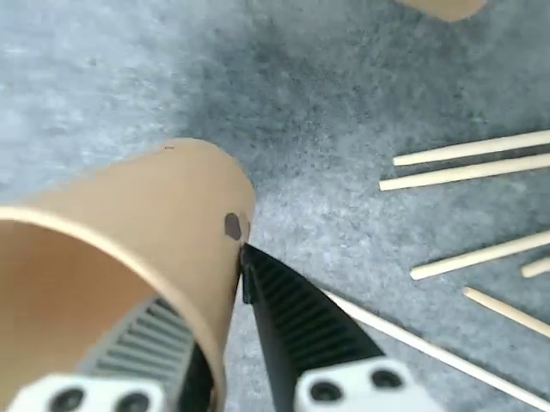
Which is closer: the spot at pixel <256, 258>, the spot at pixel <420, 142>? The spot at pixel <256, 258>
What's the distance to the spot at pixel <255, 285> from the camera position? Approx. 4.4 inches
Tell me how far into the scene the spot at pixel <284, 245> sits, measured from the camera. Approx. 7.7 inches
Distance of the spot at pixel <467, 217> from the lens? Approx. 7.3 inches
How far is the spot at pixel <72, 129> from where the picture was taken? Approx. 7.1 inches
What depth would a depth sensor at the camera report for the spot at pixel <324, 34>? Approx. 6.3 inches
